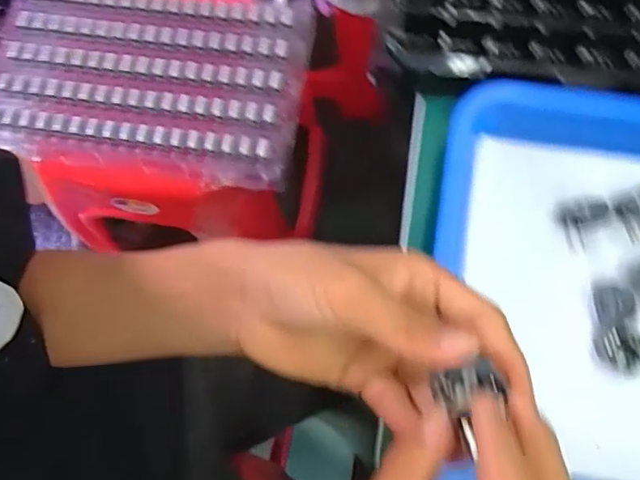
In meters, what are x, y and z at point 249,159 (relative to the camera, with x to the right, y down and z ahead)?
(-0.079, -0.090, 0.631)

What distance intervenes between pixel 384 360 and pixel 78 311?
0.643 feet

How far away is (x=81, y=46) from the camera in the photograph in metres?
0.667

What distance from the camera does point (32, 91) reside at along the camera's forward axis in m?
0.650

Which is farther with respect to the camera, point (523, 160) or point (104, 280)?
point (523, 160)

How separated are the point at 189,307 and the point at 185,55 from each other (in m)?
0.457

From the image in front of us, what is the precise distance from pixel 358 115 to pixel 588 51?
0.688 m

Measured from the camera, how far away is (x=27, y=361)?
1.193ft

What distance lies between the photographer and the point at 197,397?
468 millimetres

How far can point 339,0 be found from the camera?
2.404ft

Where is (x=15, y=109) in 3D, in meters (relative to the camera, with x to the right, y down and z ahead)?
(-0.353, -0.151, 0.645)

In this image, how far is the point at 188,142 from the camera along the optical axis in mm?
629

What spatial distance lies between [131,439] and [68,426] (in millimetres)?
51

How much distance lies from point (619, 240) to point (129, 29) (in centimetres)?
57.6

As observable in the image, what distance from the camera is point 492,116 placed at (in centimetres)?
38.6

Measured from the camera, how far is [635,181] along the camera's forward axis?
37.2cm

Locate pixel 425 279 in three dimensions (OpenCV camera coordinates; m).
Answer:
(0.047, 0.018, 0.254)

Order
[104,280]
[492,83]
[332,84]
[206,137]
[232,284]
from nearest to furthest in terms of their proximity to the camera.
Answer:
[232,284]
[104,280]
[492,83]
[206,137]
[332,84]

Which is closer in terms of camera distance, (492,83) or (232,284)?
(232,284)

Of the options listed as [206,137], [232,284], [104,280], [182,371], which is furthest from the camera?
[206,137]

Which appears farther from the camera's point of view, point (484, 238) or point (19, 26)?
point (19, 26)

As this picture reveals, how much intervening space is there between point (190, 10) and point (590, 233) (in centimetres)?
52.4

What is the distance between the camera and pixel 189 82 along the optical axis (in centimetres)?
65.0
